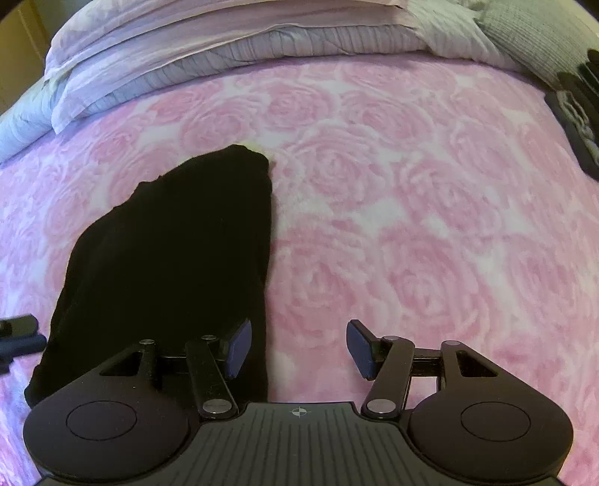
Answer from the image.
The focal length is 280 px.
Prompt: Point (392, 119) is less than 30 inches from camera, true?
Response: Yes

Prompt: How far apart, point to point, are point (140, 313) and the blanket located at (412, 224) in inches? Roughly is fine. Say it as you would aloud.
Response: Ten inches

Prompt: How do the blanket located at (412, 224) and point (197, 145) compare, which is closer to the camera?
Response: The blanket located at (412, 224)

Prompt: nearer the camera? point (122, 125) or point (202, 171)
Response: Point (202, 171)

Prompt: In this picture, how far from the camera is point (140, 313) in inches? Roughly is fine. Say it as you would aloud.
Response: Eight inches

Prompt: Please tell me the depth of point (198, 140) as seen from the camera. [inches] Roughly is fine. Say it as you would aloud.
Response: Fourteen inches

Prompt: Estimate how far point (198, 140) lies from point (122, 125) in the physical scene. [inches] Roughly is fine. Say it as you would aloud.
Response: Eight inches

